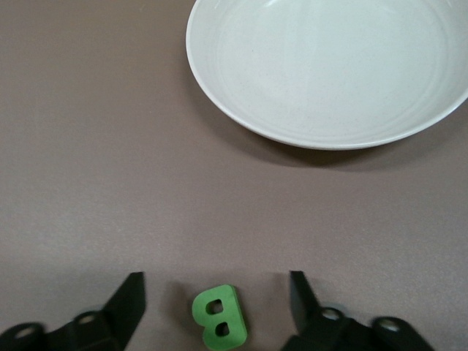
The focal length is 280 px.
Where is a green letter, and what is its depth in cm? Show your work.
Location: (216, 312)
Edge pixels: (201, 324), (240, 312)
Size in the image = √((240 − 201)² + (324 − 312)²) = 41 px
Actual size ≈ 2.2 cm
Depth = focal length × actual size / size in the image = 280 × 2.2 / 41 = 15.0 cm
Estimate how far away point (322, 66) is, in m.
0.207
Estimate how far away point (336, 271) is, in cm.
16.0
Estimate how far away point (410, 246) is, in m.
0.160
